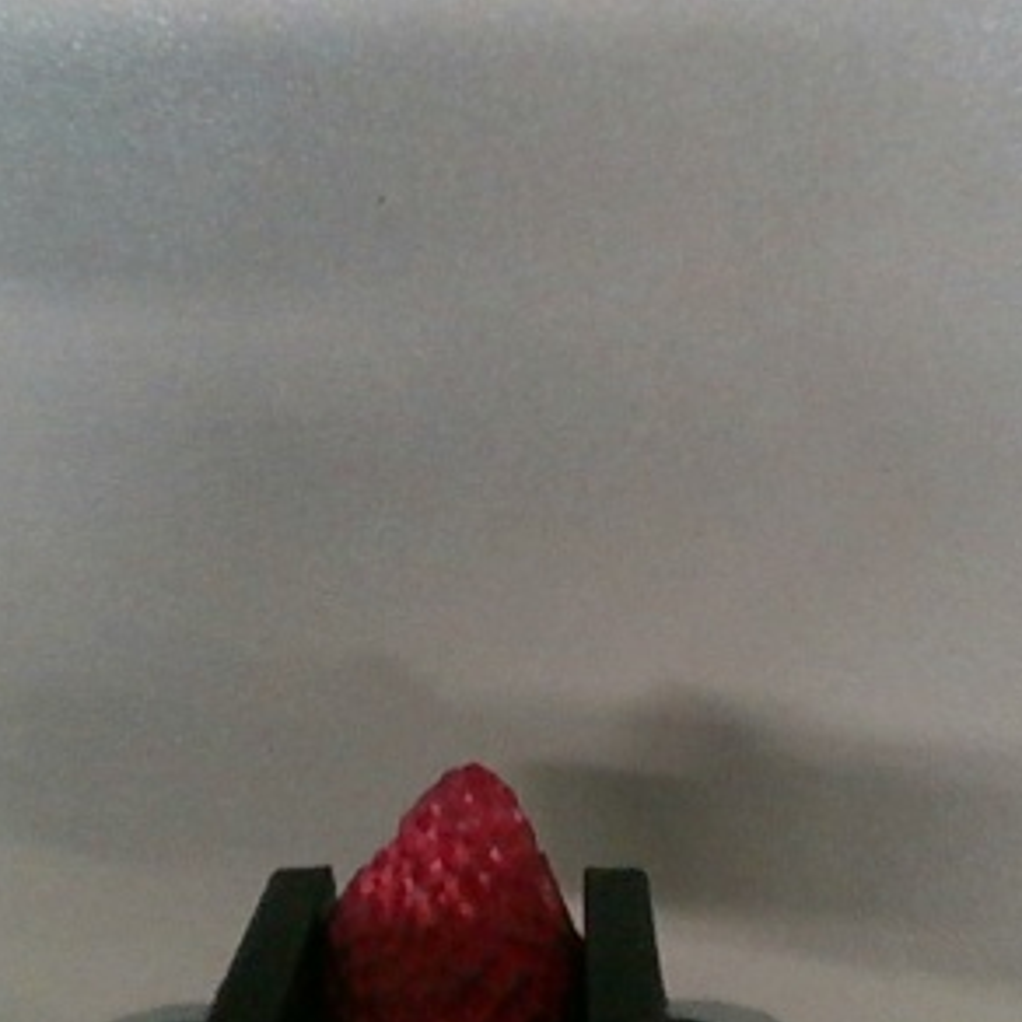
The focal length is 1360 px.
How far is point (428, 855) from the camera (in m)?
0.14
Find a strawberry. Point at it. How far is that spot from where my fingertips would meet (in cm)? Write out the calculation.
Where the fingertips would meet: pixel (458, 943), depth ≈ 16.4 cm
Strawberry: pixel (456, 953), depth ≈ 13.7 cm
Forward = object depth − fingertip depth = 13.7 − 16.4 = -2.7 cm
Right of the fingertips ≈ 0.2 cm
Down from the fingertips ≈ -0.9 cm
Distance = √(forward² + right² + down²) = √((-2.7)² + 0.2² + (-0.9)²) = 2.9 cm
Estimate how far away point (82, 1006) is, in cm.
21.3
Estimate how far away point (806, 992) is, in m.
0.18
